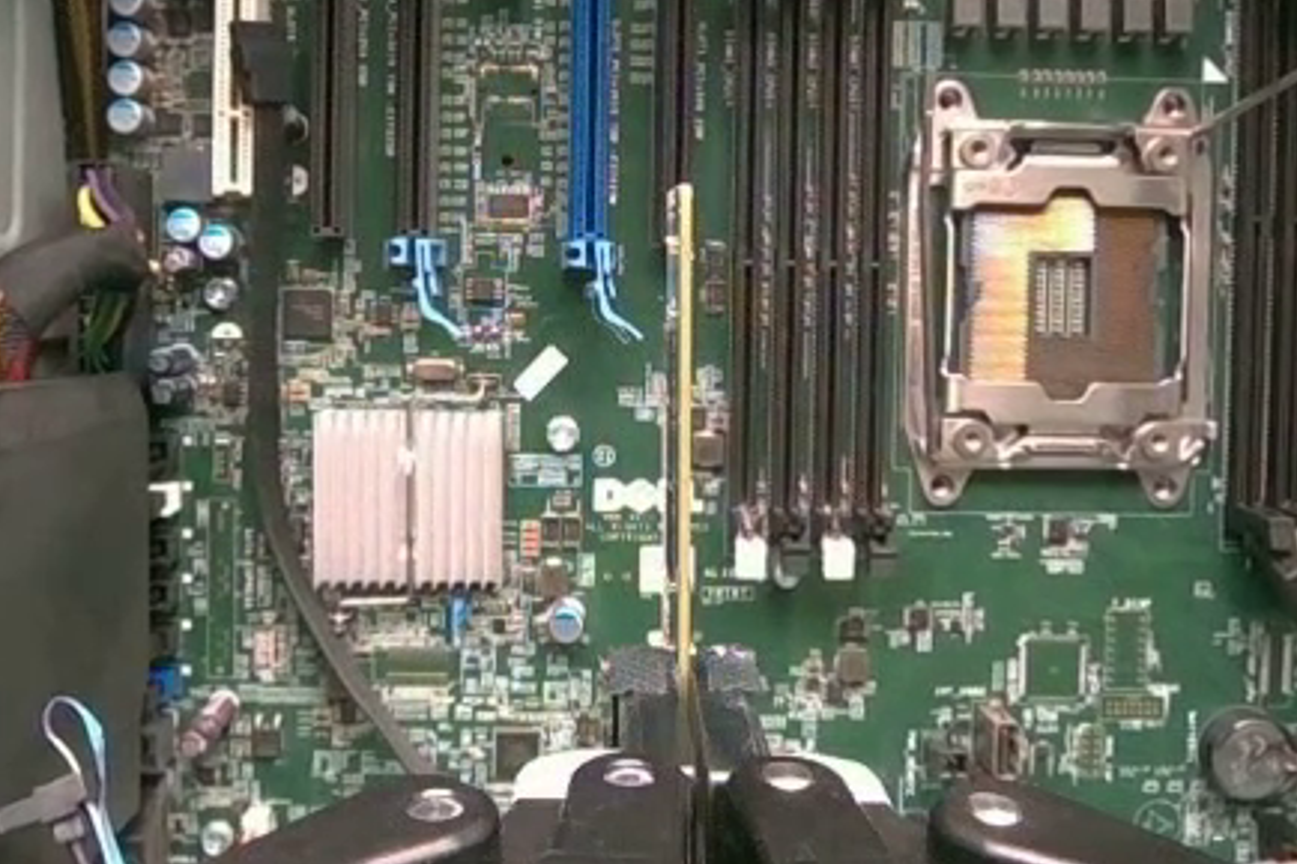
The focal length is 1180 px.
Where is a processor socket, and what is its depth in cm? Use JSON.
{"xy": [1059, 306], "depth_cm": 28.6}
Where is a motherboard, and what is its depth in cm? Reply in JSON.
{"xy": [766, 61], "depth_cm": 28.3}
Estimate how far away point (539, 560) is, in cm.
28.6
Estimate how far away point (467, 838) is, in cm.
9.6
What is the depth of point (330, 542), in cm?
27.6
